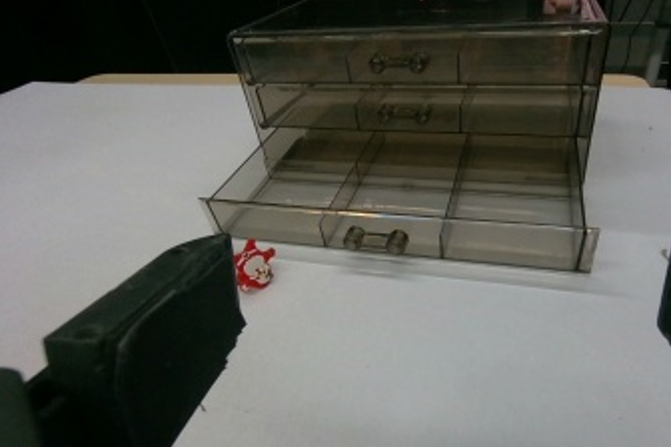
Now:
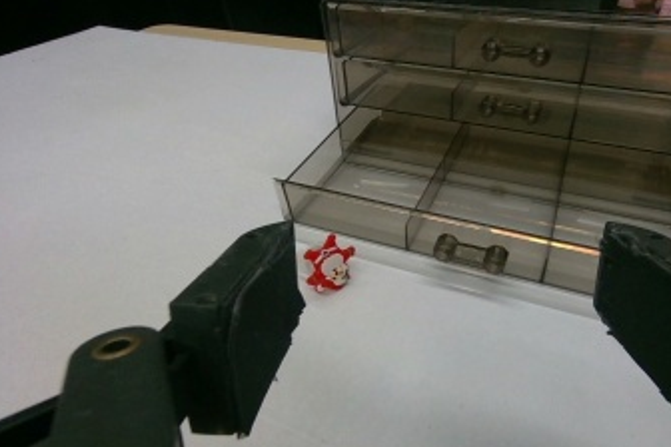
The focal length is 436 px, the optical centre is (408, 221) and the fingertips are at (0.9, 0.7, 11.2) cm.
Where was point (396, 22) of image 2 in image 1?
[296, 49]
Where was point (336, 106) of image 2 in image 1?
[257, 130]
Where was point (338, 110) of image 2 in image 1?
[259, 133]
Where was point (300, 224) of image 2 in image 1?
[234, 238]
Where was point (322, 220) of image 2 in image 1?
[252, 232]
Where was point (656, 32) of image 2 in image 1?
[509, 35]
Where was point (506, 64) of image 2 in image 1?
[392, 75]
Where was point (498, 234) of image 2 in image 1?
[397, 219]
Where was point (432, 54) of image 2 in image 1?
[331, 73]
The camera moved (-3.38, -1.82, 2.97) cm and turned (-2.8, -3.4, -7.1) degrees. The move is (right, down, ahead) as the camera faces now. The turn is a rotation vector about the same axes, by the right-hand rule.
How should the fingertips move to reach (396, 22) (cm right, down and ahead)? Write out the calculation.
Same point in image 1: (296, 49)
Lens distortion: small
Corrected for the turn = (296, 49) rotated by (2.8, 3.4, 7.1) degrees = (345, 15)
Shift in x = 345 - 396 = -51 px
Pixels from centre = 345 - 408 = -63 px
Depth = (focal length * move right - pixels from centre * move ahead) / shift = (436 * (-3.38) - (-63) * 2.97) / (-51) = (-1473.68 - (-187.11)) / (-51) = -1286.57 / (-51) = 25.2 cm
Right of the camera = (x - centre x) * depth / focal length = (396 - 408) * 25.2 / 436 = -0.7 cm
Down from the camera = (y - centre y) * depth / focal length = (22 - 221) * 25.2 / 436 = -11.5 cm
Offset = (right, down, depth) - fingertips = (-0.7, -11.5, 25.2) - (0.9, 0.7, 11.2) = (-1.6, -12.2, 14.0) cm
If I closed now, would that point be between the fingertips? no
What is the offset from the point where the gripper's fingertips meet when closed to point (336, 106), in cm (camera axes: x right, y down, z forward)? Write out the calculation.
Same point in image 1: (257, 130)
Lens distortion: small
Corrected for the turn = (257, 130) rotated by (2.8, 3.4, 7.1) degrees = (297, 93)
Shift in x = 297 - 336 = -39 px
Pixels from centre = 297 - 408 = -111 px
Depth = (focal length * move right - pixels from centre * move ahead) / shift = (436 * (-3.38) - (-111) * 2.97) / (-39) = (-1473.68 - (-329.67)) / (-39) = -1144.01 / (-39) = 29.3 cm
Right of the camera = (x - centre x) * depth / focal length = (336 - 408) * 29.3 / 436 = -4.8 cm
Down from the camera = (y - centre y) * depth / focal length = (106 - 221) * 29.3 / 436 = -7.7 cm
Offset = (right, down, depth) - fingertips = (-4.8, -7.7, 29.3) - (0.9, 0.7, 11.2) = (-5.7, -8.4, 18.1) cm
If I closed now, would that point be between the fingertips? no
